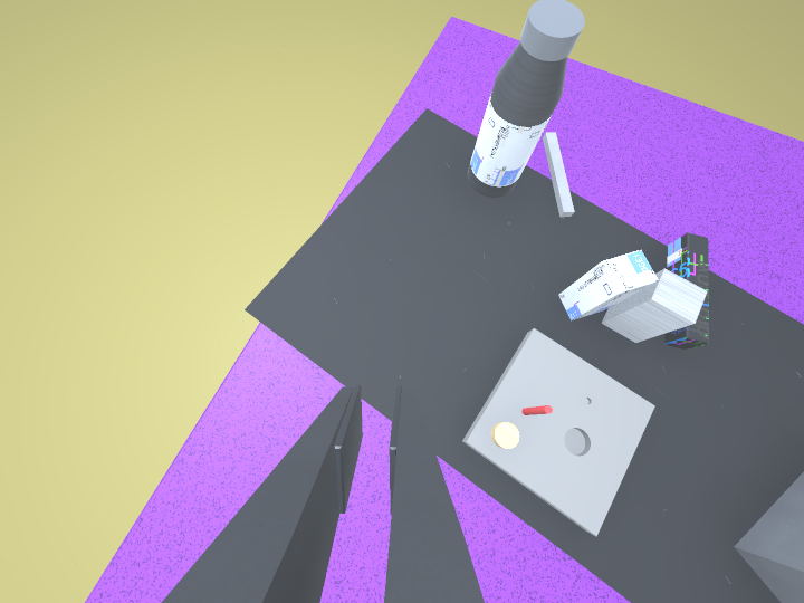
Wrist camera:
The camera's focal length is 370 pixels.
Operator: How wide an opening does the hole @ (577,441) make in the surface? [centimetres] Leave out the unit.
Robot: 1.7
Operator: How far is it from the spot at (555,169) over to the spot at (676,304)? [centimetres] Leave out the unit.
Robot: 15.1
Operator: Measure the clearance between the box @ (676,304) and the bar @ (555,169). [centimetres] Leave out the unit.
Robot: 7.5
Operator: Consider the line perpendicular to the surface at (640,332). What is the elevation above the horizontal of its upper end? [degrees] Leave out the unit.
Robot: 0
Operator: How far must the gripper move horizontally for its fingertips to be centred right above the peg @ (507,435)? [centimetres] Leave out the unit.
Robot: 7.7
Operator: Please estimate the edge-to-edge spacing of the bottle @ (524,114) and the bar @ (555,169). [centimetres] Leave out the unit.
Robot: 3.1
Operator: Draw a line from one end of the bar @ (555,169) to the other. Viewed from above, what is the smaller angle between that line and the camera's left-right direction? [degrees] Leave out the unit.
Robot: 87
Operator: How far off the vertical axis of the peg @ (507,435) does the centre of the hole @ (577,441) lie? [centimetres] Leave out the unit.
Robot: 4.9
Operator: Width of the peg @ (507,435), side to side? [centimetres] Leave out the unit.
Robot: 1.6
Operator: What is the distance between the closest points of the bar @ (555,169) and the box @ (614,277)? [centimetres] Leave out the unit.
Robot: 6.2
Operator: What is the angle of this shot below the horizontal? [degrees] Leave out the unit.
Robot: 71
